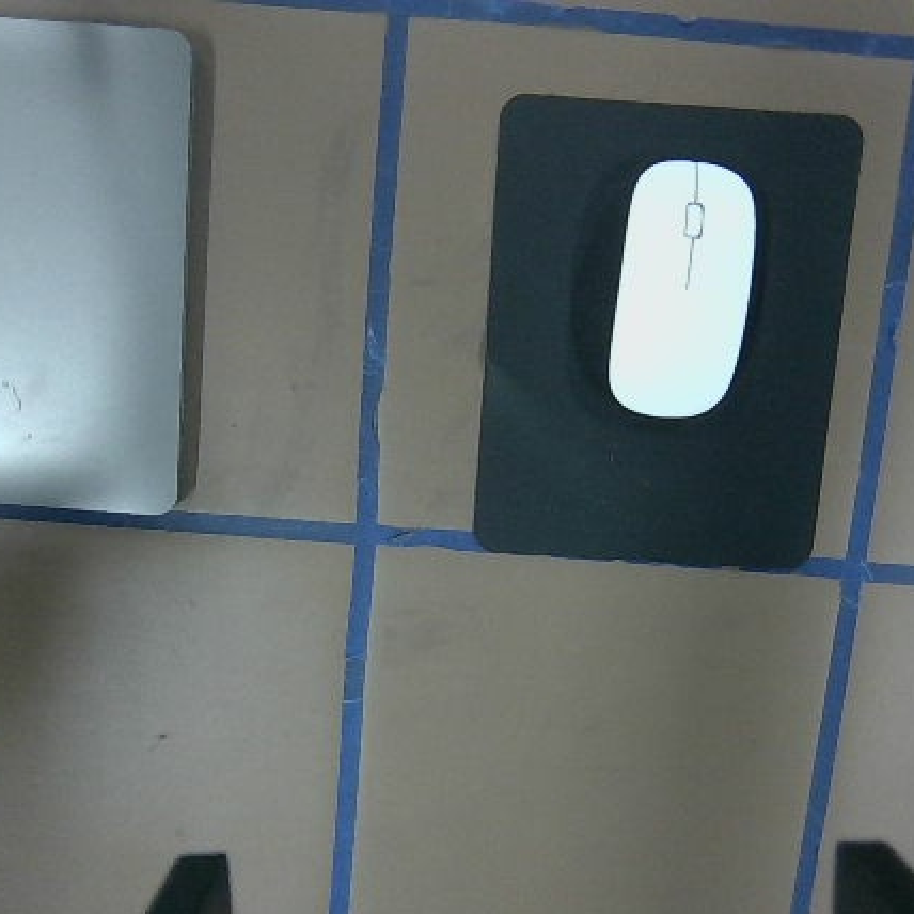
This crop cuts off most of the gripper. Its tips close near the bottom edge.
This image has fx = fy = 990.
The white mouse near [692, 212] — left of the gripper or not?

Nope

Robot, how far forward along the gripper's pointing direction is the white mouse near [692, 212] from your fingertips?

About 0.289 metres

